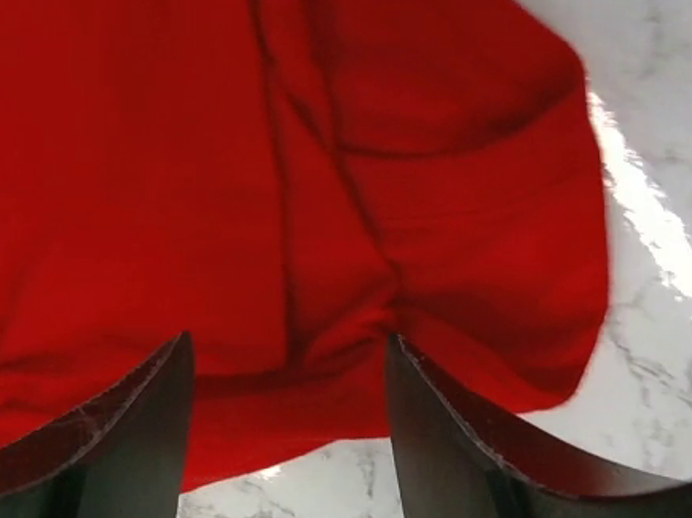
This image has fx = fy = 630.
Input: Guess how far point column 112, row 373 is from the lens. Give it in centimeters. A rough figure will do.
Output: 24 centimetres
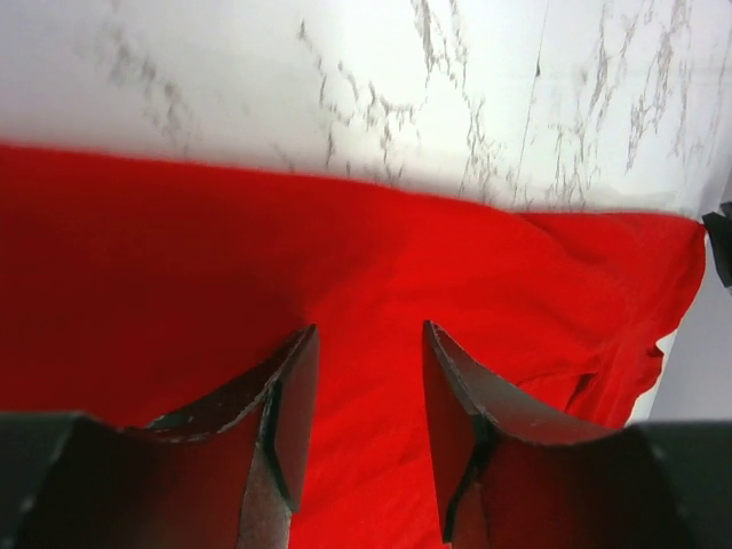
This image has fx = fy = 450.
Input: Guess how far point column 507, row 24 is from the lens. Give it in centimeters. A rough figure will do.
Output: 18 centimetres
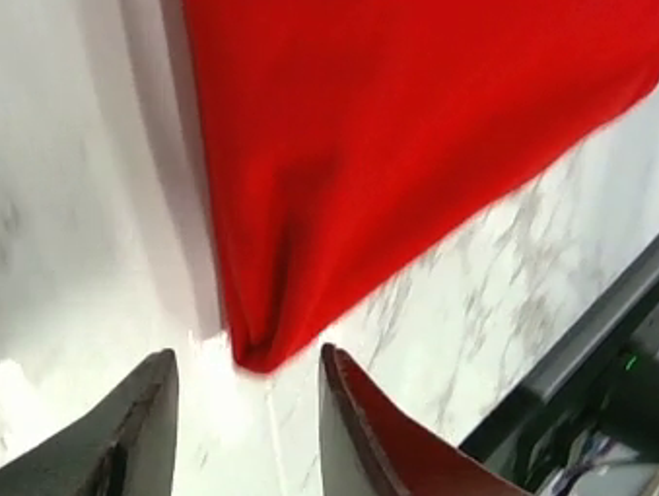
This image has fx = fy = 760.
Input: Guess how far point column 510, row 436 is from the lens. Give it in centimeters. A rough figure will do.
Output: 42 centimetres
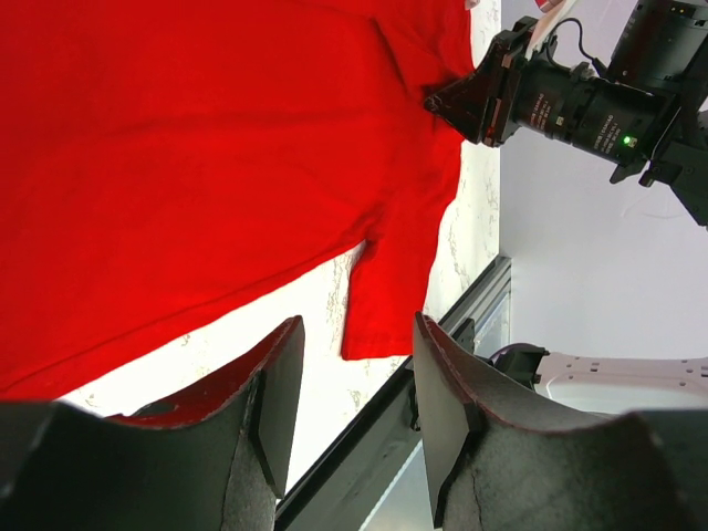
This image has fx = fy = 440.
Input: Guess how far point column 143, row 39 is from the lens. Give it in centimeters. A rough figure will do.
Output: 23 centimetres
